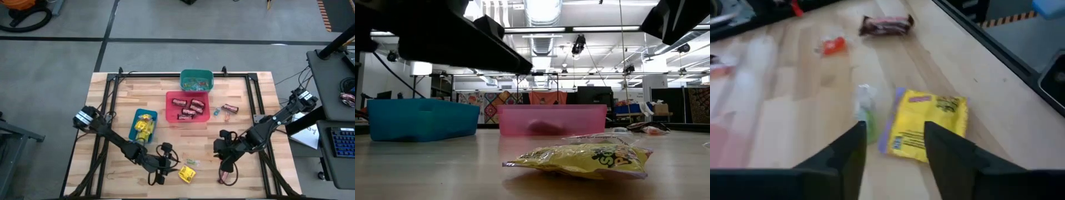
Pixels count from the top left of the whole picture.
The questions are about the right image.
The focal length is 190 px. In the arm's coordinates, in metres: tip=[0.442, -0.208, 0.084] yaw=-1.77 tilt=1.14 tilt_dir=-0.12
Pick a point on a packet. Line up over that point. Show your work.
Packet: at (918, 115)
Going straight down, the gripper lands at: (906, 181)
Gap right in the image: about 0.018 m
Gap up in the image: about 0.056 m
Image right, in the arm's axes = (cos(yaw), sin(yaw)) = (cos(-1.77), sin(-1.77)) = (-0.198, -0.980)
Image up, in the arm's axes = (-sin(yaw), cos(yaw)) = (0.980, -0.198)
Move = gap right * image right + gap up * image up = 0.018 * (-0.198, -0.980) + 0.056 * (0.980, -0.198) = (0.051, -0.029) m
New position = tip + move = (0.442, -0.208) + (0.051, -0.029) = (0.493, -0.237) m
Distance to move = sqrt(0.051^2 + (-0.029)^2) = 0.059 m
Lined up to begin with (within 0.02 m)? 0.059 >= 0.02, so no
